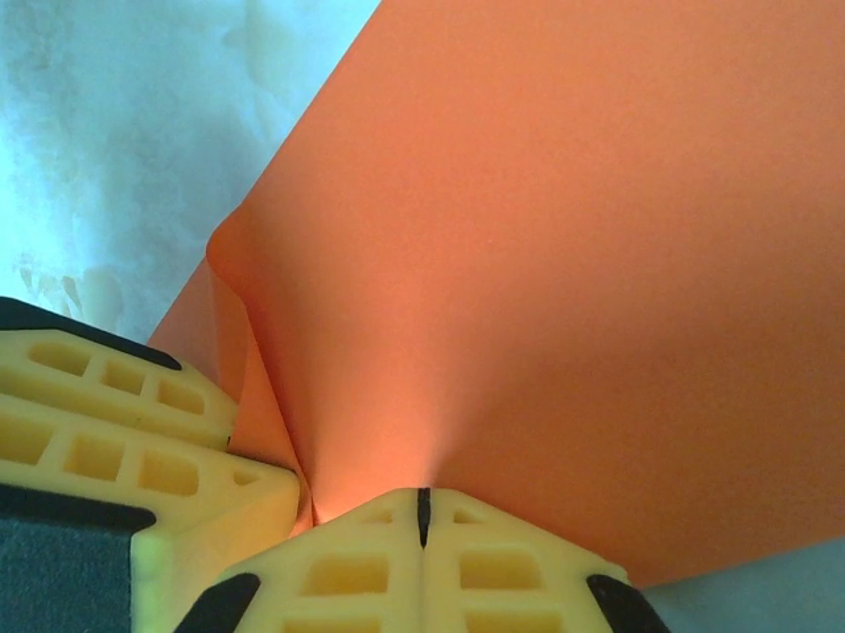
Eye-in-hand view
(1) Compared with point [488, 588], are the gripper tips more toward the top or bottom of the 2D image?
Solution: top
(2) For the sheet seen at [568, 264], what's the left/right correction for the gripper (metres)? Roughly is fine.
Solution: 0.02 m to the right
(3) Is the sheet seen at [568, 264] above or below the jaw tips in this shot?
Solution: above
